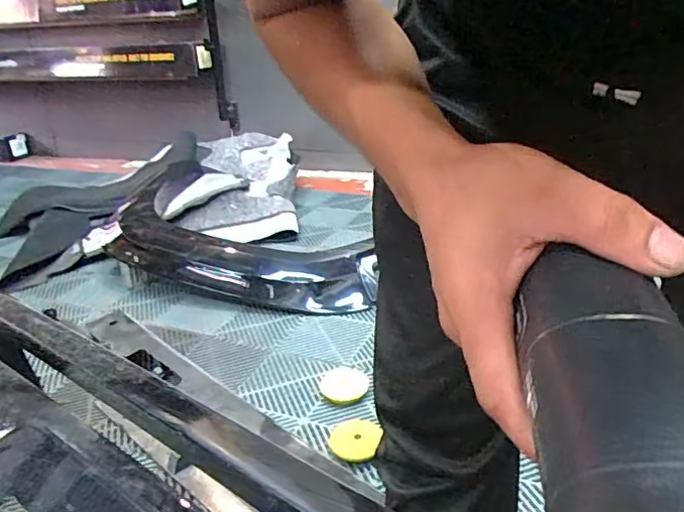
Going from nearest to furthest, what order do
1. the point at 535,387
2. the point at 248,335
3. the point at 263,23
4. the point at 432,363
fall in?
1. the point at 535,387
2. the point at 263,23
3. the point at 432,363
4. the point at 248,335

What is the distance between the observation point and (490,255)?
234 mm

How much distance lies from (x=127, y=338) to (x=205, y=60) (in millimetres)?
1683

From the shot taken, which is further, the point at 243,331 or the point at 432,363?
the point at 243,331

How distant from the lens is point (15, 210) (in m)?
2.389

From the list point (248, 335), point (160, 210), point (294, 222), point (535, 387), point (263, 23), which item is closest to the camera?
point (535, 387)

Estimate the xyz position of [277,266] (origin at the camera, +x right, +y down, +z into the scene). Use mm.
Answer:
(-192, 32, 1692)

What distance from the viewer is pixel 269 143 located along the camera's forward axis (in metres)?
2.372

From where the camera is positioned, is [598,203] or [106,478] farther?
[106,478]

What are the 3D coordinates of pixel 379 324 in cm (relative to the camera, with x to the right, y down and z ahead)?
(3.4, 6.2, 51.1)

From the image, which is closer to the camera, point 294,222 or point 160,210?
point 160,210

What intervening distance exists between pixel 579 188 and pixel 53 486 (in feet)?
1.087

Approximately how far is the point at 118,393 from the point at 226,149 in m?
2.005

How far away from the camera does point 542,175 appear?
0.760 feet

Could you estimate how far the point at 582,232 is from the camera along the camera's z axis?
0.219 meters

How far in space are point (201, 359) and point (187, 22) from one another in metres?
1.808

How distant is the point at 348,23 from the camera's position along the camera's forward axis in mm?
361

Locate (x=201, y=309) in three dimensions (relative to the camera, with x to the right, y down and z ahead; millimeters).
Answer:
(-383, 147, 1539)

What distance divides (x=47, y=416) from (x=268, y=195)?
1712mm

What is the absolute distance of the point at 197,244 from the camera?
5.408ft

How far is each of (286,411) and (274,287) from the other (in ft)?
1.842

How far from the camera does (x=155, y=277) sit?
65.95 inches

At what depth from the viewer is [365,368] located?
126.2 cm
